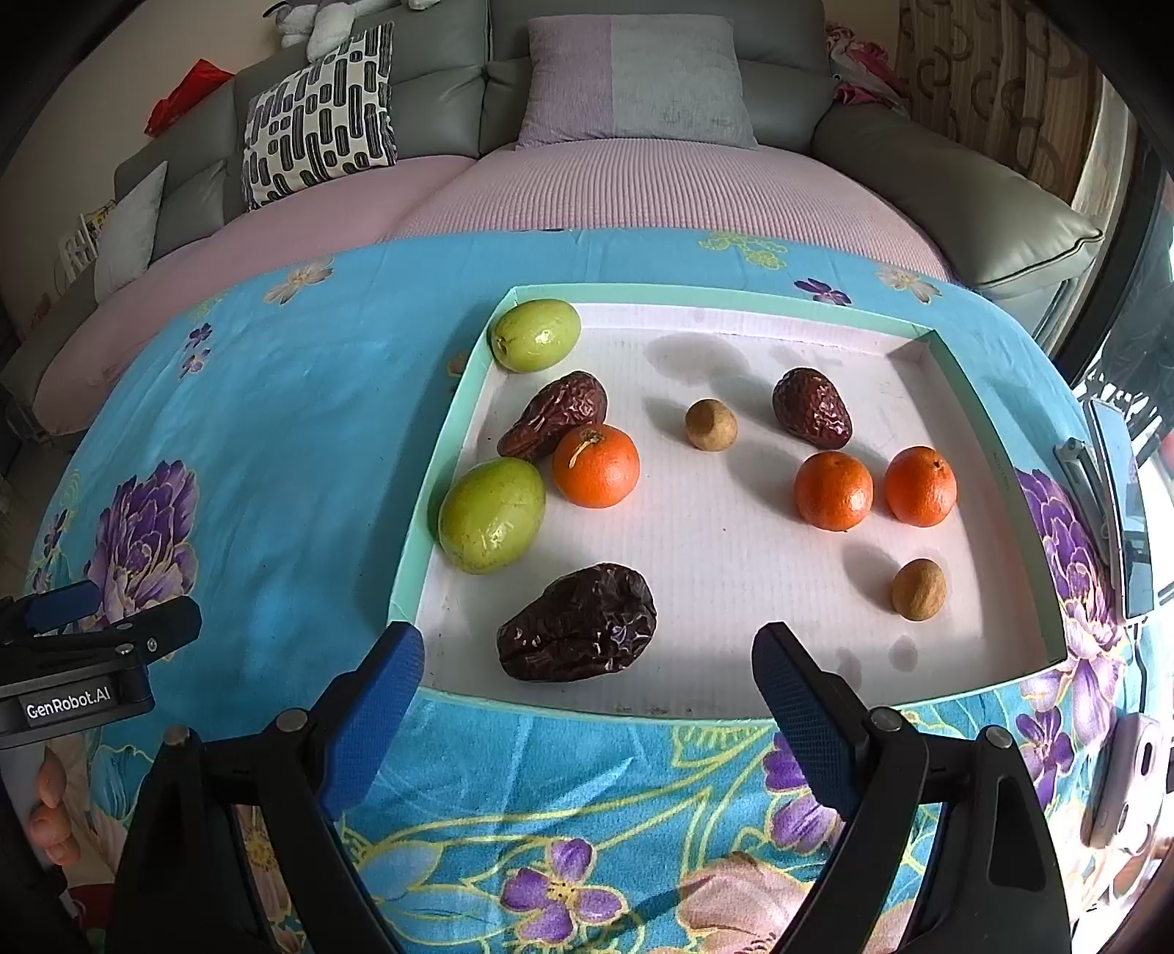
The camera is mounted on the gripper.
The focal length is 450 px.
What's the minimum gripper opening that fits around the dark wrinkled date at (593, 621)? Roughly is fine.
roughly 4 cm
How far does the camera sit from the floral blue cloth at (250, 468)? Roughly is fine.
roughly 22 cm
